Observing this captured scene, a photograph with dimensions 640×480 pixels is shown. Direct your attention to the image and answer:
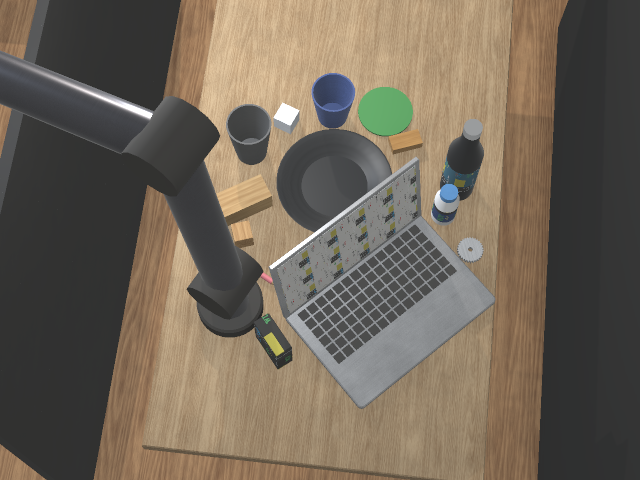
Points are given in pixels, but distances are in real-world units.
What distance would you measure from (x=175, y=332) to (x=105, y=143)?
0.578 m

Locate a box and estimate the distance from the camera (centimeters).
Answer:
[273, 341], 186.7 centimeters

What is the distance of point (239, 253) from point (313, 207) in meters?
0.259

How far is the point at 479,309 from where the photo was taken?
6.451 feet

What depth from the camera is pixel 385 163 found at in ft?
6.735

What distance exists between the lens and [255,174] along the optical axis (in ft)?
6.782

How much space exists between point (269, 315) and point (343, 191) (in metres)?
0.296

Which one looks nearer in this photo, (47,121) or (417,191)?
(47,121)

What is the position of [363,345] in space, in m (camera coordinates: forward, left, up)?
(1.942, -0.073, -0.177)

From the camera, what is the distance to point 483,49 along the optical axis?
216.2 cm

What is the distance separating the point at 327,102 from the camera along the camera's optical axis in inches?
83.13

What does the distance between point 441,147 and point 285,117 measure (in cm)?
28.6

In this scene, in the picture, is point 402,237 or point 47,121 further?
point 402,237

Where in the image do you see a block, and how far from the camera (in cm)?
(405, 141), 207.3 cm

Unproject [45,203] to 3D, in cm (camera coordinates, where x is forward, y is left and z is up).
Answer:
(201.9, 47.9, 6.4)

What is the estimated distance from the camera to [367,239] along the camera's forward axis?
76.75 inches

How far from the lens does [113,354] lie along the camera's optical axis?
108.08 inches

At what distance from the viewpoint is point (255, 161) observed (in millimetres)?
2059

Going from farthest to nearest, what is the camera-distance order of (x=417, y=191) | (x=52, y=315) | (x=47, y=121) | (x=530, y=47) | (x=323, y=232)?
(x=530, y=47)
(x=52, y=315)
(x=417, y=191)
(x=323, y=232)
(x=47, y=121)
